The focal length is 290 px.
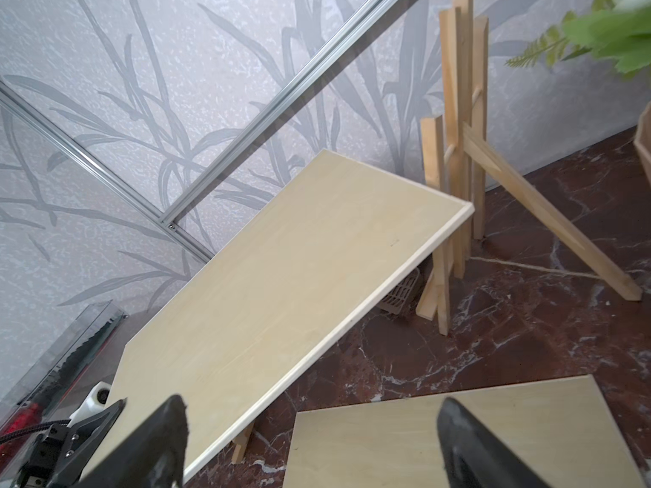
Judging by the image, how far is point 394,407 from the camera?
0.444 meters

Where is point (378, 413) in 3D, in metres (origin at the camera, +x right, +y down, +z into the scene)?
(0.081, 0.248, 0.455)

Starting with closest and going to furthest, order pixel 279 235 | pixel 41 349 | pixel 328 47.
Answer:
pixel 279 235 < pixel 328 47 < pixel 41 349

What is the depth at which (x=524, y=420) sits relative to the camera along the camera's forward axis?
1.095 ft

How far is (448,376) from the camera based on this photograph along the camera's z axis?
0.425 m

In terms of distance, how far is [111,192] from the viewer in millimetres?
824

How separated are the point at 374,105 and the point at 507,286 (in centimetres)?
38.0

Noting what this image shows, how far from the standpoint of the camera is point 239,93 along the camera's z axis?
59.8cm

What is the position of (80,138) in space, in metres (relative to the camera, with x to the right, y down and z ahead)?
(-0.680, -0.272, 0.755)

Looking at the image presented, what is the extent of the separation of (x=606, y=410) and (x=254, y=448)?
563mm

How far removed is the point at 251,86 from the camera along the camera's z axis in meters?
0.583

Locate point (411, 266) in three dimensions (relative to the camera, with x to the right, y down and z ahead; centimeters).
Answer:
(5.9, 1.4, 20.2)

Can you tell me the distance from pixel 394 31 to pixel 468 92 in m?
0.303

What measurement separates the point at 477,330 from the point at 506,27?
17.14 inches

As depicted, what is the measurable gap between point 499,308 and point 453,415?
41.6cm

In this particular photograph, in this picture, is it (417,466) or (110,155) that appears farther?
(110,155)

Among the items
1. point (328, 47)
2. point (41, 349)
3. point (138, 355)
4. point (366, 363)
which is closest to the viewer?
point (138, 355)

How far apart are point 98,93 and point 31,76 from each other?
0.177 m

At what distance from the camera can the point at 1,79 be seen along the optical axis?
26.46 inches

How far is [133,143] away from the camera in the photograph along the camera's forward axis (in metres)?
0.733

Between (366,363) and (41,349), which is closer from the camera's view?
(366,363)

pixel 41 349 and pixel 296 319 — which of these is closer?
pixel 296 319

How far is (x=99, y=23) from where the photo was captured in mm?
550
